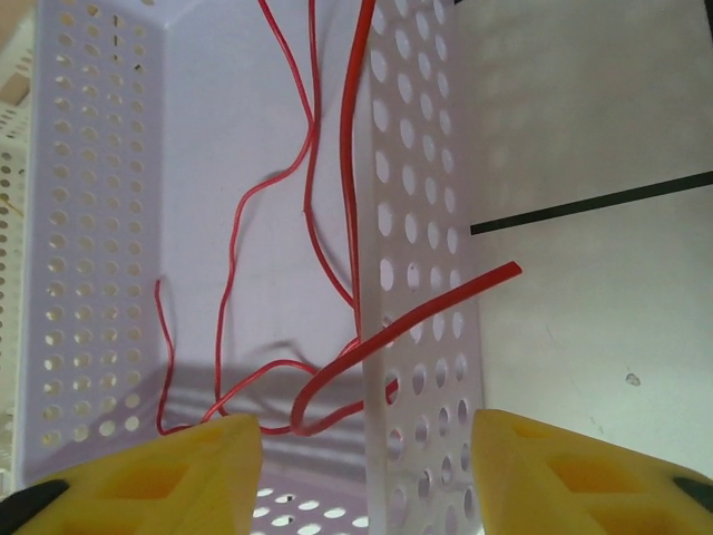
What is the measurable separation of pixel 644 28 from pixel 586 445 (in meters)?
0.139

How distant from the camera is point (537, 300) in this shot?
0.157 meters

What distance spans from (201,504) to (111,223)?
279 mm

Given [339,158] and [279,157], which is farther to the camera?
[279,157]

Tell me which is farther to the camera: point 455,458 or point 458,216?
point 458,216

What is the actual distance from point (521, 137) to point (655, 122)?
42 mm

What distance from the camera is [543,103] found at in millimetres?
160

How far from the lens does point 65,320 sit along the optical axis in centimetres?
26.7

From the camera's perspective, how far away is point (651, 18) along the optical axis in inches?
5.53

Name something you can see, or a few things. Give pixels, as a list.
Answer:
- red cable [347, 134]

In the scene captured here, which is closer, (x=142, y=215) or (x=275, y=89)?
(x=275, y=89)

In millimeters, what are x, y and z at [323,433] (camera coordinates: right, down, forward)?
(-16, 78, 213)

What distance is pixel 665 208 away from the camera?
135 mm

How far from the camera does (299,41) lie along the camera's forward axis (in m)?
0.240

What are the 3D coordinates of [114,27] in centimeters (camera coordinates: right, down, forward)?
(-17.0, -17.2, 30.6)

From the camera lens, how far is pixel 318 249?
0.221 metres

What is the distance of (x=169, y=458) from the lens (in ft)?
0.235

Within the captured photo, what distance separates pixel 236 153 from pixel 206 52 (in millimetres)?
86
